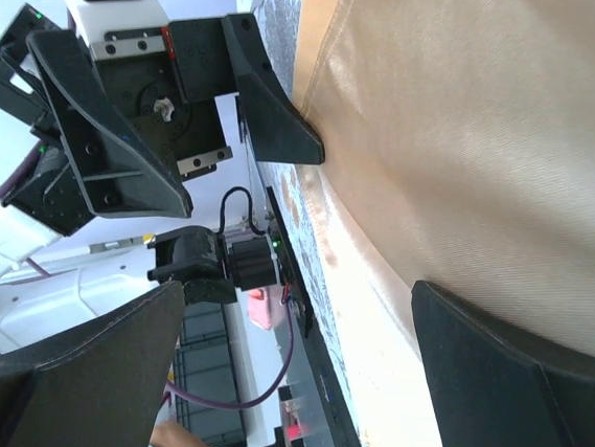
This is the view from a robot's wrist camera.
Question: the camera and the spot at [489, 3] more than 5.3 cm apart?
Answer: Yes.

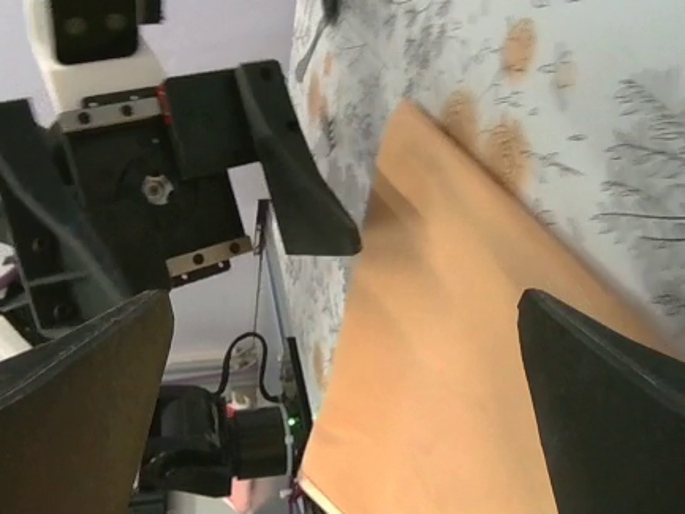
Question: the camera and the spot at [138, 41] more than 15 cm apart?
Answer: Yes.

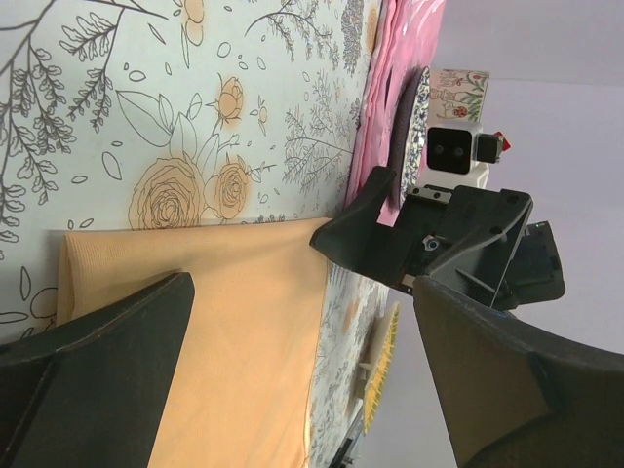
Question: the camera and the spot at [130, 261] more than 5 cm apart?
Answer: Yes.

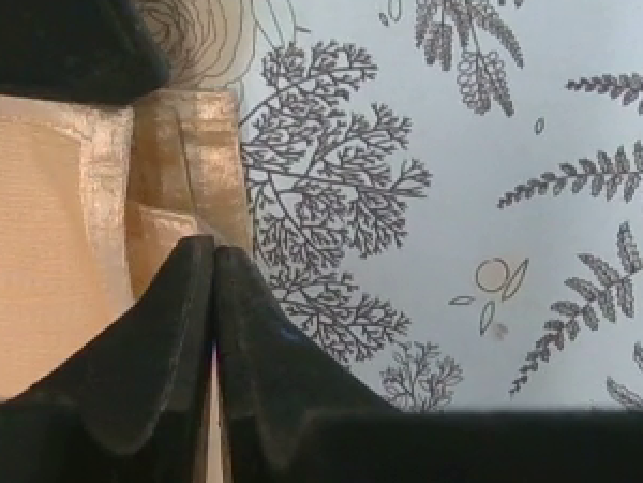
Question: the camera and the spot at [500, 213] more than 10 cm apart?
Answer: Yes.

